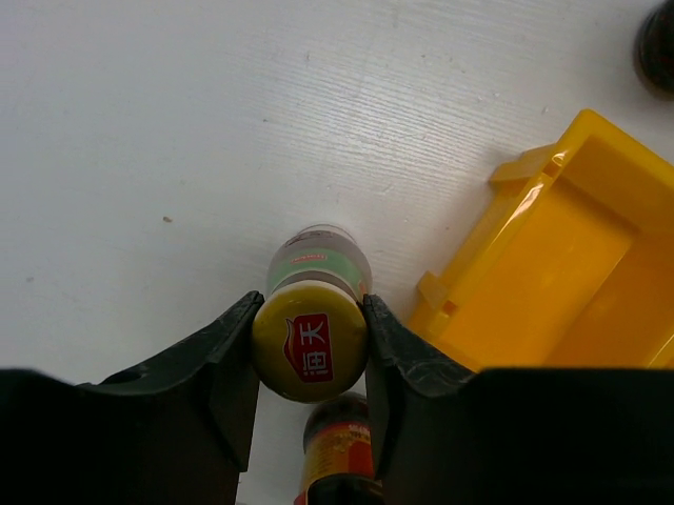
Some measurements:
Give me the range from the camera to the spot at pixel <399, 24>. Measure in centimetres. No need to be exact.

Approximately 28 centimetres

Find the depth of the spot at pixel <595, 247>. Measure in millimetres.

Approximately 287 millimetres

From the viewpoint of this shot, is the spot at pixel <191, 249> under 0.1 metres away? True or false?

False

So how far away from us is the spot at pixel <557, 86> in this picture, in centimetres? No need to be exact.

Approximately 28 centimetres

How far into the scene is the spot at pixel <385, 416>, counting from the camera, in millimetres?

Approximately 80 millimetres

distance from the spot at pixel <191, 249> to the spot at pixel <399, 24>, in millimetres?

Approximately 216 millimetres

